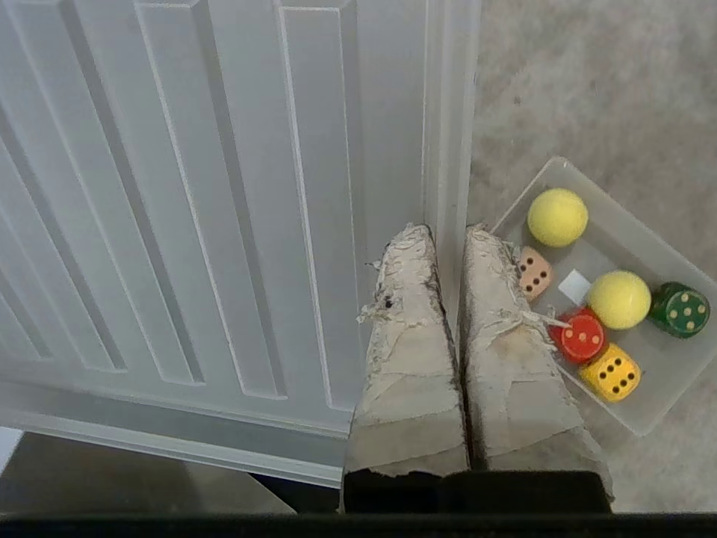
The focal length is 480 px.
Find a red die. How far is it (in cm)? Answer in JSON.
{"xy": [577, 335], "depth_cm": 51.5}
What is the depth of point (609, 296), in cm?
51.5
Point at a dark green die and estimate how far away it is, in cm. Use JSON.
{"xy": [680, 309], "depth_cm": 51.2}
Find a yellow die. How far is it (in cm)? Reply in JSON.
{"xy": [611, 372], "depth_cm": 51.5}
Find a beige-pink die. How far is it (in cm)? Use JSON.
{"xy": [534, 273], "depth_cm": 51.8}
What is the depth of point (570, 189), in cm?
52.4
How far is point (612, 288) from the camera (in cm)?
51.6
